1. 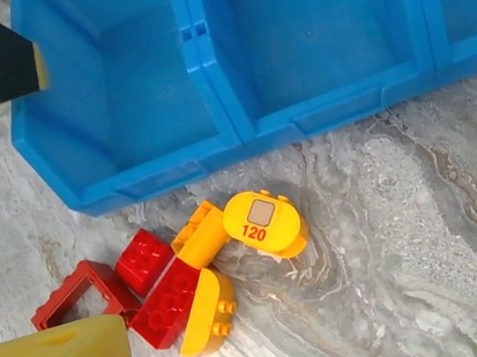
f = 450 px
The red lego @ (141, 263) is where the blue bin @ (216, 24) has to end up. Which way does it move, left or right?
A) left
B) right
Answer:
A
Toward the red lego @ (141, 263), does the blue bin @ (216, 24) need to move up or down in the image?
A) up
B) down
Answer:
B
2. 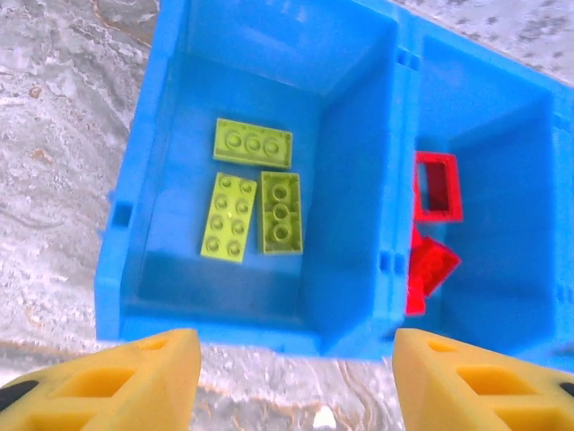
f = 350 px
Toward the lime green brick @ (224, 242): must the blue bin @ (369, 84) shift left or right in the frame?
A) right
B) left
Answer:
B
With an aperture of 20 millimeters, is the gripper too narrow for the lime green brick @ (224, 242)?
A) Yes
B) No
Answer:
A
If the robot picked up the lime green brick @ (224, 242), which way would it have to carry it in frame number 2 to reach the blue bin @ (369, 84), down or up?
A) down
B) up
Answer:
B
